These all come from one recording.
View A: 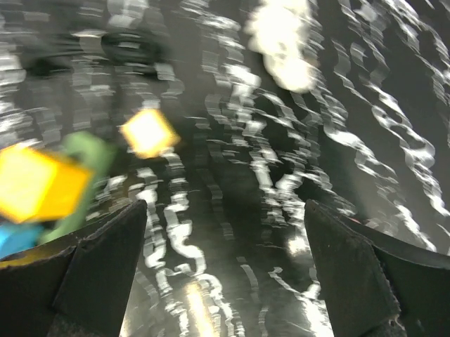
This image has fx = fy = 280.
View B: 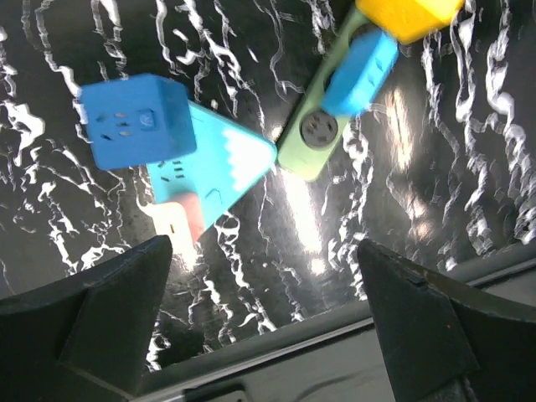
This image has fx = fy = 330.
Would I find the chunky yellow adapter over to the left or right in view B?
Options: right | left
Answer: right
